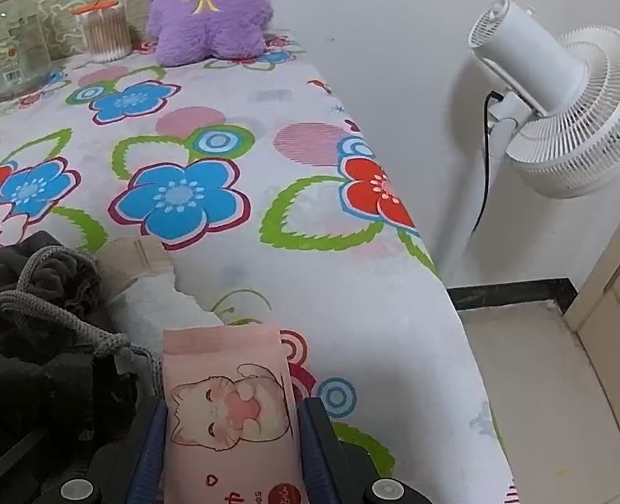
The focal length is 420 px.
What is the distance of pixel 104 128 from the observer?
0.296 meters

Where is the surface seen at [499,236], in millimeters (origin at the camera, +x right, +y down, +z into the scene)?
(458, -46, 944)

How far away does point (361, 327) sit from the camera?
0.171 meters

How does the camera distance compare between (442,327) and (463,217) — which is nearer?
(442,327)

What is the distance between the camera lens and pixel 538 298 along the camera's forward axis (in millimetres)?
1155

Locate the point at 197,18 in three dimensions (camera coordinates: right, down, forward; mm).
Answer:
(-103, -246, 377)

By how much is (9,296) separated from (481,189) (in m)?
0.625

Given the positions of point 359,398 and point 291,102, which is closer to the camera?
point 359,398

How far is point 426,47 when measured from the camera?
0.593m

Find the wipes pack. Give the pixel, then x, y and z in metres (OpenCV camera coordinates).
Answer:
(235, 451), at (-0.019, 0.053, 0.103)

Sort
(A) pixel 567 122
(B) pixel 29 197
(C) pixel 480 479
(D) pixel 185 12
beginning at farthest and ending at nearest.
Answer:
(A) pixel 567 122
(D) pixel 185 12
(B) pixel 29 197
(C) pixel 480 479

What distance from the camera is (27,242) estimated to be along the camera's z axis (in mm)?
146

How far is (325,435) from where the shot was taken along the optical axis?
9.5 cm

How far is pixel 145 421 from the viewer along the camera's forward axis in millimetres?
93

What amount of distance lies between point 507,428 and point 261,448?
983 millimetres

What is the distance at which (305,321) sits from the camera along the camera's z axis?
172 mm

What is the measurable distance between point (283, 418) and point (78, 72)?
48.3 centimetres
